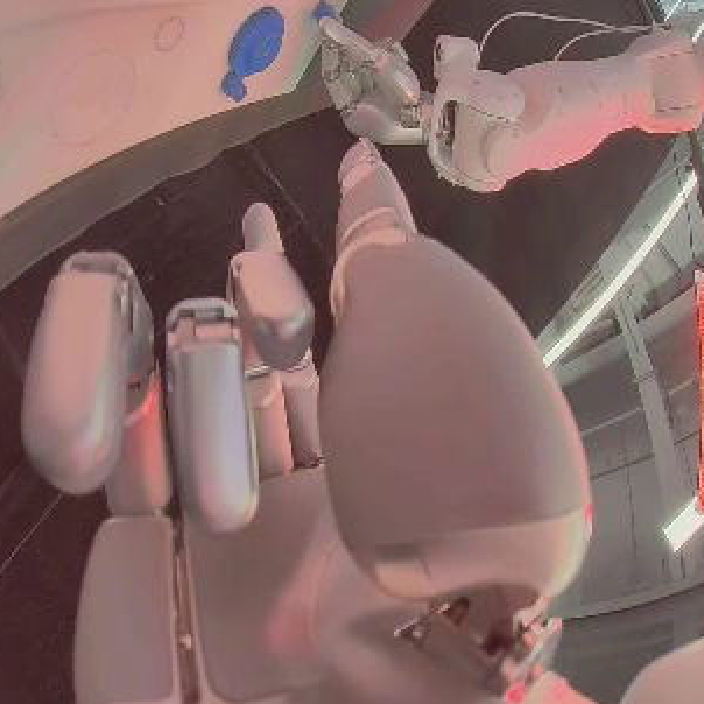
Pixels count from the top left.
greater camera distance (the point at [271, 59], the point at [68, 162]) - the point at [271, 59]
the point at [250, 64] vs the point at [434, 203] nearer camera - the point at [250, 64]
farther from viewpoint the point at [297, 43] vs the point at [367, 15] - the point at [367, 15]
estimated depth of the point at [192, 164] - 31 cm
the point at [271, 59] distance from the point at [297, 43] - 7 cm
